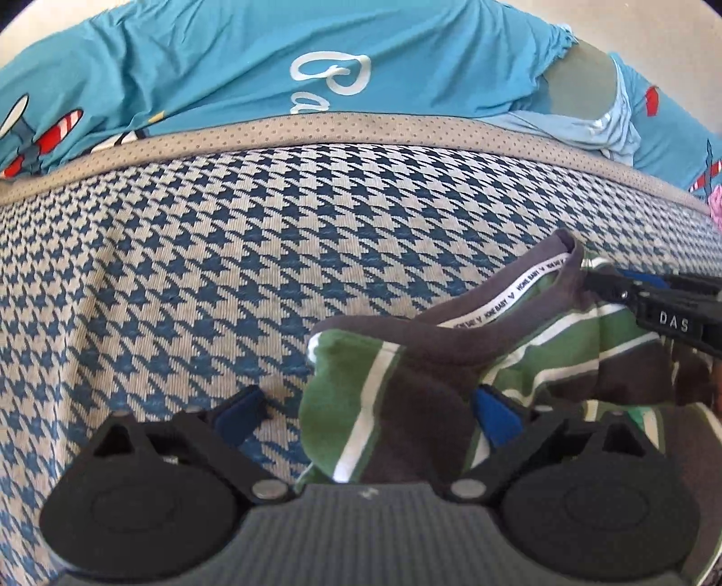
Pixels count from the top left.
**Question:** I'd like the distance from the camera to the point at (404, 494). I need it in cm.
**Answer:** 6.1

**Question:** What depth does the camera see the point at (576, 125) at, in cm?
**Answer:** 31.3

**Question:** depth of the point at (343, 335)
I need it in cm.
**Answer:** 13.0

